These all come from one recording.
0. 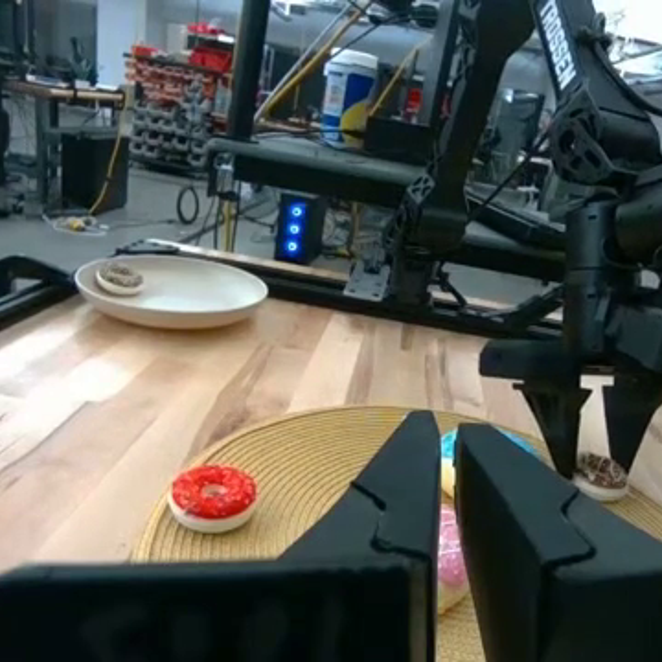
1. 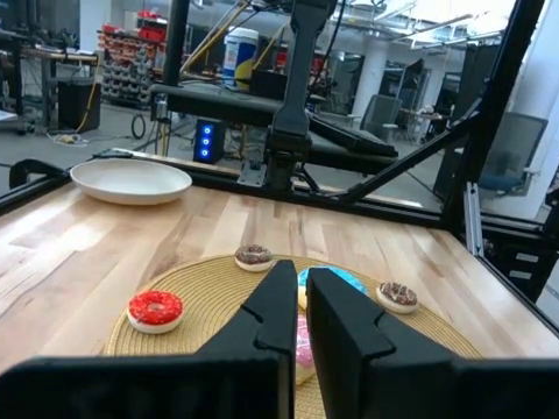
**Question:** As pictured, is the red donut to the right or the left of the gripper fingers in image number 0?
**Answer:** left

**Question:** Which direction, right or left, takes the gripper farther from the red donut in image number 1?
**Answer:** right

